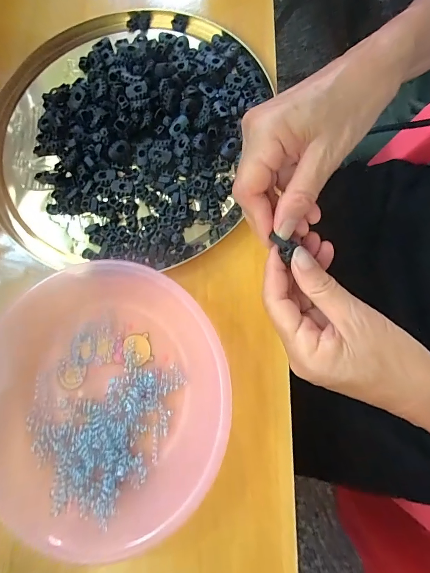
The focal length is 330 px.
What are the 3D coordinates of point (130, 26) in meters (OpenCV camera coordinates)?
(-0.097, -0.299, 0.324)

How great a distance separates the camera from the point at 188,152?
292mm

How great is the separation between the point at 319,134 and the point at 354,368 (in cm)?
13.8

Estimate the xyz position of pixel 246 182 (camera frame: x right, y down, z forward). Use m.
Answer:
(0.020, -0.069, 0.203)

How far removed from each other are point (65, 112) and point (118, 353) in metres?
0.24

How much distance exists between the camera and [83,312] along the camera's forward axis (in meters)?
0.29

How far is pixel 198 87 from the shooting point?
0.991ft

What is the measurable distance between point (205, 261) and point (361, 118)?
0.16 meters

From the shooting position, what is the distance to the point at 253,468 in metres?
0.28

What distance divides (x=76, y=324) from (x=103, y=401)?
65 millimetres

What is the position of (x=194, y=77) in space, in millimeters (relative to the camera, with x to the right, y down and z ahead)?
(-21, -215, 302)

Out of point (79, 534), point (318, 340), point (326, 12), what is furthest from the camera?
point (326, 12)

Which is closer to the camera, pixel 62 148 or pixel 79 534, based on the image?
pixel 79 534

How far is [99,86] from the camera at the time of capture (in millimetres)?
288

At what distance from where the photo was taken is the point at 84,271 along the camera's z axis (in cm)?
26.6

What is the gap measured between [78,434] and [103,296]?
4.19 inches

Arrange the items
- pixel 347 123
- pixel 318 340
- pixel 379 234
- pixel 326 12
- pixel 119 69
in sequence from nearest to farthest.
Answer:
pixel 347 123 < pixel 318 340 < pixel 119 69 < pixel 379 234 < pixel 326 12

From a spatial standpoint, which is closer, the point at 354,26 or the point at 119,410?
the point at 119,410

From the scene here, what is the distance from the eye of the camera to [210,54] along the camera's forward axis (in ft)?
1.00

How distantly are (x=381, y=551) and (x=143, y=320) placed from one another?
54.3cm

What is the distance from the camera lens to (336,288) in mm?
221

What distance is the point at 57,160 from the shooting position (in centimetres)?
31.1
